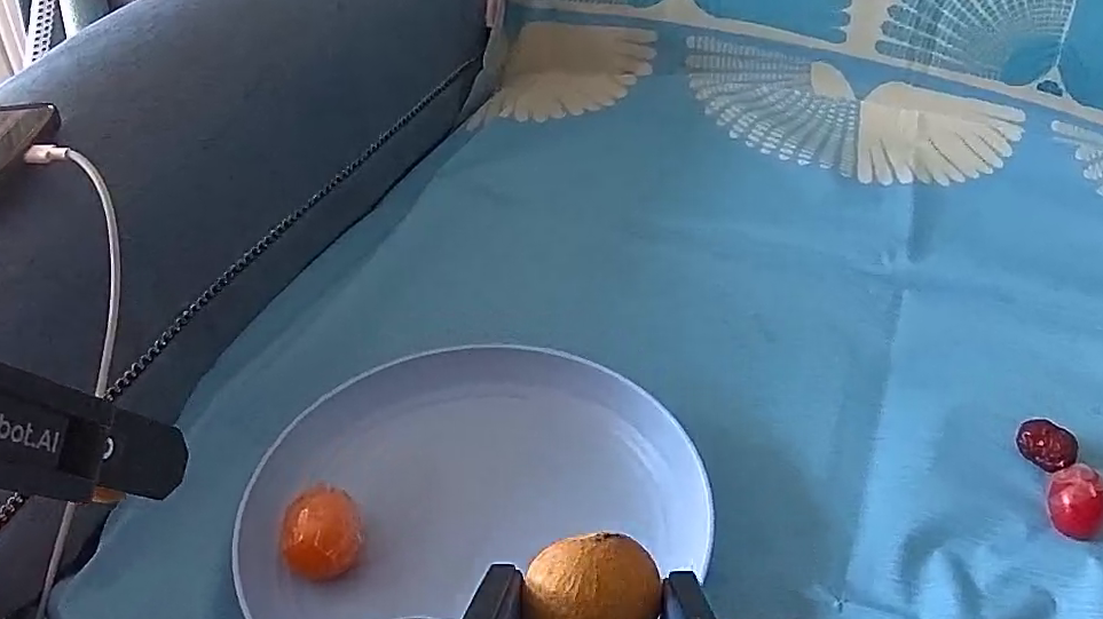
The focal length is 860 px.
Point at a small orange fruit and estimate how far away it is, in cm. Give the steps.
Pixel: (324, 533)
Endpoints: (321, 485), (321, 580)
Size in pixels = 580 - 485 = 95 px
Physical size ~ 4.0 cm
Distance from the camera = focal length * physical size / size in pixels = 860 * 4.0 / 95 = 36.2 cm
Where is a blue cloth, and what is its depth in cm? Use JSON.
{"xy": [852, 348], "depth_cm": 44.4}
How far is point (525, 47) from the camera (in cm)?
68.7
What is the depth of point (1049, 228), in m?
0.51
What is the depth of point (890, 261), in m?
0.49
